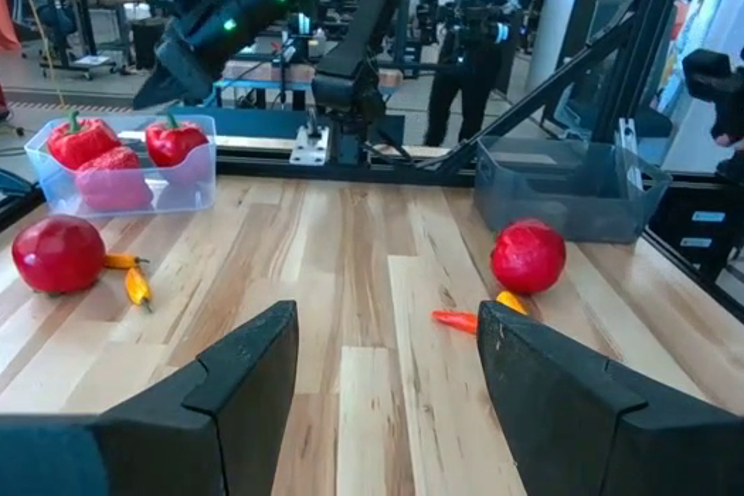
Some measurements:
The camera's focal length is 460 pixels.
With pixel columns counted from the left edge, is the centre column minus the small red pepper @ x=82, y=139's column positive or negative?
Positive.
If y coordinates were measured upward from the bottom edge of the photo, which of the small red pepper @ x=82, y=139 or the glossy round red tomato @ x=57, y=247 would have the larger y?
The small red pepper.
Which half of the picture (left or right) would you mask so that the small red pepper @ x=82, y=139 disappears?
Left.
